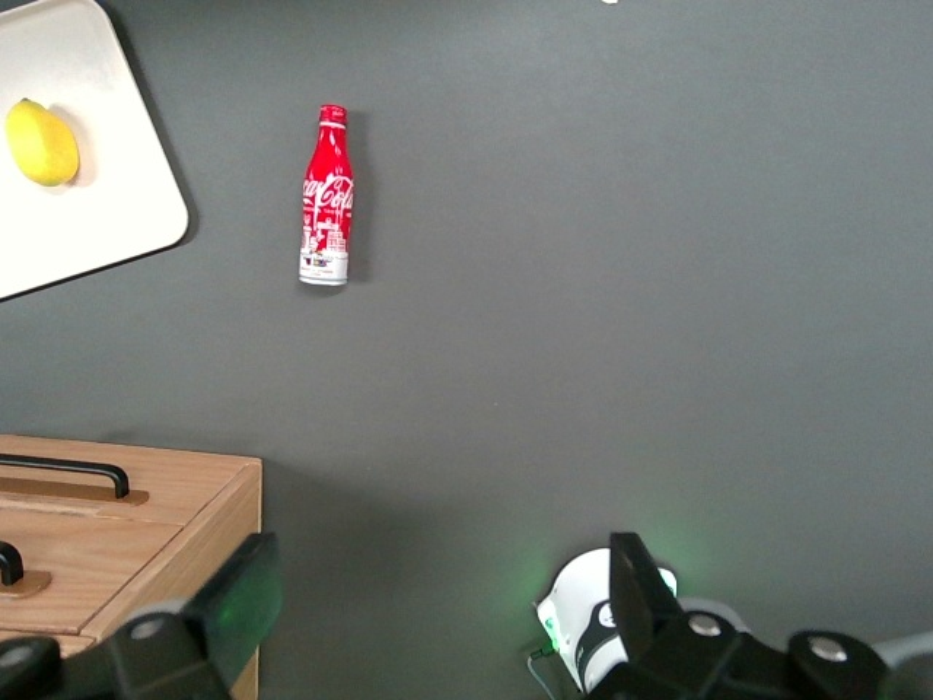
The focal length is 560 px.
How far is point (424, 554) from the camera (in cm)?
73.7
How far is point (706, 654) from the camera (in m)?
0.09
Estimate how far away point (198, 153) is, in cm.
62.3
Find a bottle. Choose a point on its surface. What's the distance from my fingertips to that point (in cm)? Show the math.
Where the fingertips would meet: pixel (437, 544), depth ≈ 15.5 cm
Bottle: pixel (328, 178), depth ≈ 59.1 cm
Ahead = object depth - fingertip depth = 59.1 - 15.5 = 43.6 cm
Right of the fingertips ≈ -14.2 cm
Down from the fingertips ≈ -23.5 cm
Straight-line distance = √(ahead² + right² + down²) = √(43.6² + (-14.2)² + (-23.5)²) = 51.5 cm
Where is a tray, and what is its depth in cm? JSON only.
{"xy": [121, 212], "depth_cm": 63.1}
